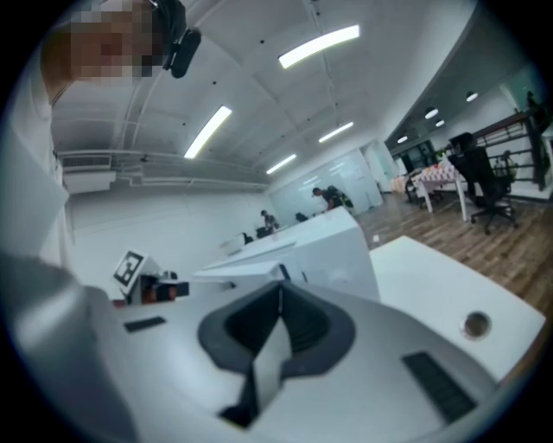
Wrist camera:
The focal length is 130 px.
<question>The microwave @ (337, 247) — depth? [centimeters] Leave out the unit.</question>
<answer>15.8</answer>
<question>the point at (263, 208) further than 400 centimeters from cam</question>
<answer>Yes.</answer>
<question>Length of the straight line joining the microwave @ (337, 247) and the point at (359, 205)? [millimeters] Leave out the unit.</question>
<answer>5191</answer>
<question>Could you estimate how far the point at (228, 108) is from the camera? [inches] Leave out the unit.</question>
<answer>59.6</answer>
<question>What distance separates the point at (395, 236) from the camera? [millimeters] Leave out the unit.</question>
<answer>1875</answer>
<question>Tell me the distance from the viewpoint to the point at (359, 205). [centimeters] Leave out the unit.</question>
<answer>442.4</answer>
